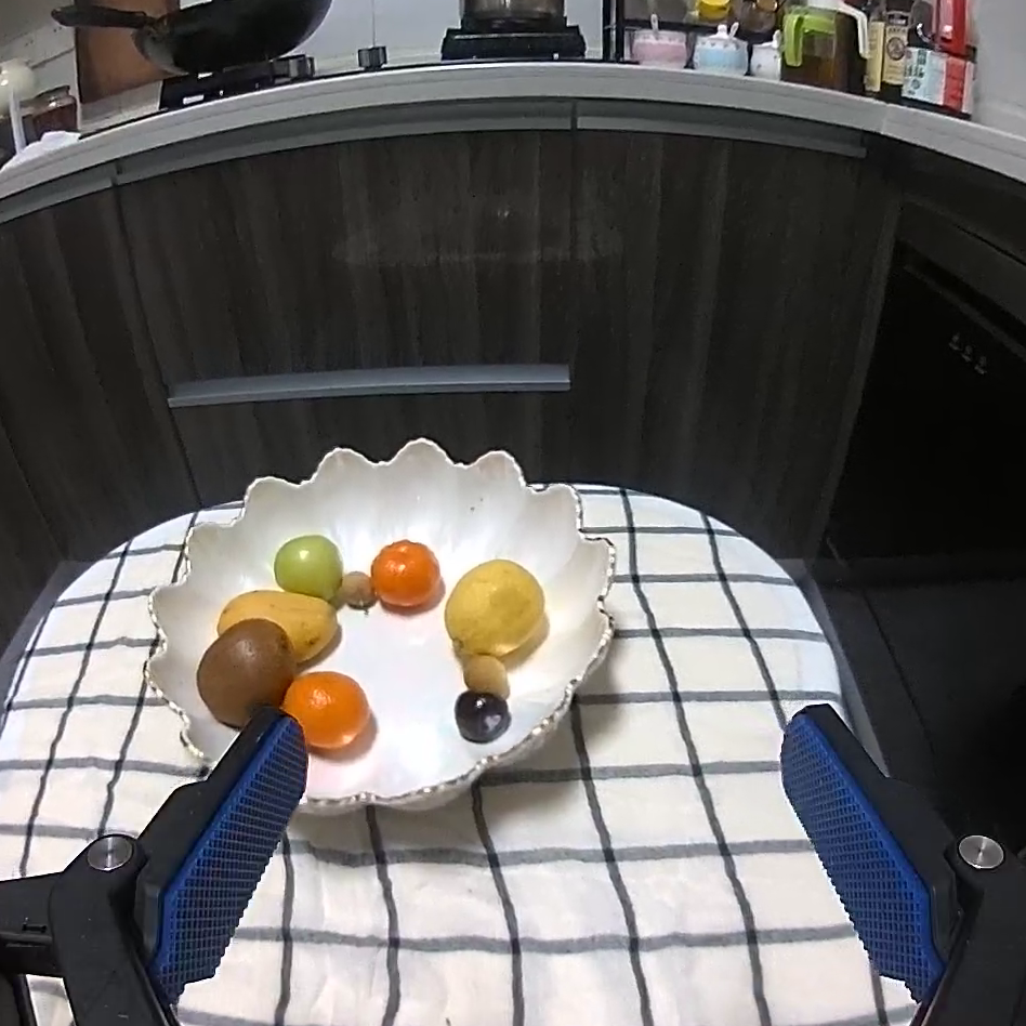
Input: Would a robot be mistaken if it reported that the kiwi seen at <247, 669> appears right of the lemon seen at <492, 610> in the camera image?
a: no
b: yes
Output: b
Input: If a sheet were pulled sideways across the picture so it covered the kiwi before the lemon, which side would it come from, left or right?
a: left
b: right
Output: a
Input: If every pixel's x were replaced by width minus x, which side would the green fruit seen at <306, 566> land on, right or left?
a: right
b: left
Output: a
